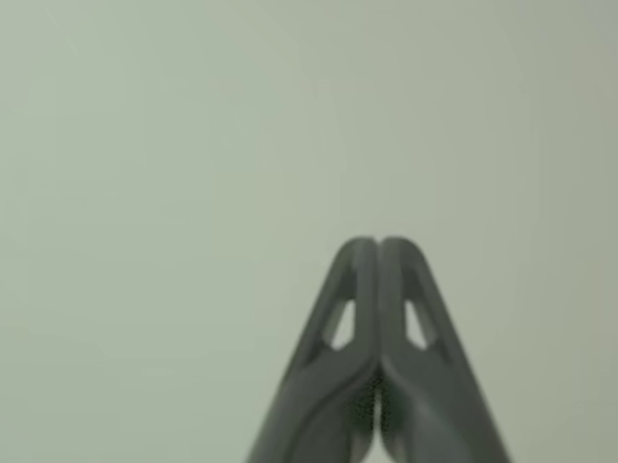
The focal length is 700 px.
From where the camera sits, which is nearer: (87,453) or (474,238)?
(474,238)

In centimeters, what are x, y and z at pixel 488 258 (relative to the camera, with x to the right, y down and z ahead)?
(19.9, 3.0, 75.6)

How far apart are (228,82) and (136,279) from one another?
0.893 feet

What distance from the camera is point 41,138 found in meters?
0.749

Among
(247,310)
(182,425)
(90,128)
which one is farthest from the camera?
(182,425)

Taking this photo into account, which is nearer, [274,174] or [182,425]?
[274,174]

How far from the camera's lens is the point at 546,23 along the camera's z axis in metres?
0.620

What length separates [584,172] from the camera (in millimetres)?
690

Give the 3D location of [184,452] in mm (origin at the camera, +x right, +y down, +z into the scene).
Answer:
(-167, 302, 971)

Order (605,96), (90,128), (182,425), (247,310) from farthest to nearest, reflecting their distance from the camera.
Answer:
(182,425) > (247,310) > (90,128) > (605,96)

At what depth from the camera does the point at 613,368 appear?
0.814m

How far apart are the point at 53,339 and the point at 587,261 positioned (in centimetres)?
64.8

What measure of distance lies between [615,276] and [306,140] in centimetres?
37.6

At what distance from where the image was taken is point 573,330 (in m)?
0.793

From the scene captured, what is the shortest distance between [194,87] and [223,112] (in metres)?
0.037

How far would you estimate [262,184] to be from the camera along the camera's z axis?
29.35 inches

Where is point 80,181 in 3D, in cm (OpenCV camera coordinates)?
(-24.3, -5.3, 77.1)

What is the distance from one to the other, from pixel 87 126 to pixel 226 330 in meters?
0.286

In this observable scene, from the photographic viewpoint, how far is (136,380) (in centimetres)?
91.3

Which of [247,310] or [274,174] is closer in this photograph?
[274,174]

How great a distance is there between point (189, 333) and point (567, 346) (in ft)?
1.500

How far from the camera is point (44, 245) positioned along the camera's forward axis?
0.821m

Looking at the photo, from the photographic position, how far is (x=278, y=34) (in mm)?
661
